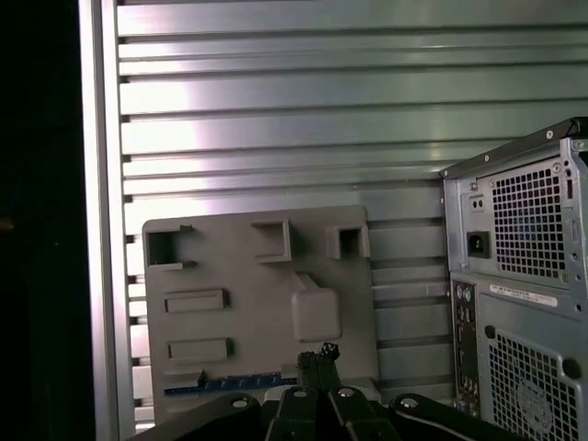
Tell me the distance from the viewpoint to point (373, 45).
[A] 232.6 centimeters
[B] 36.6 centimeters
[C] 125.5 centimeters
[D] 67.7 centimeters
[B]
Work out how far point (72, 39) is from the camera's viewpoint.
[A] 113.6 centimeters
[B] 64.0 centimeters
[A]
Depth estimate for point (235, 240), please.
[A] 34.8 centimeters
[B] 21.6 centimeters
[C] 13.4 centimeters
[A]
How far back from the lens is point (62, 406)?
[A] 108.6 centimeters
[B] 246.1 centimeters
[C] 163.5 centimeters
[A]
Roughly how far is point (72, 39) from point (37, 24) in the actual scene?
[A] 11.6 centimeters
[B] 6.5 centimeters
[C] 3.6 centimeters
[D] 20.7 centimeters
[A]
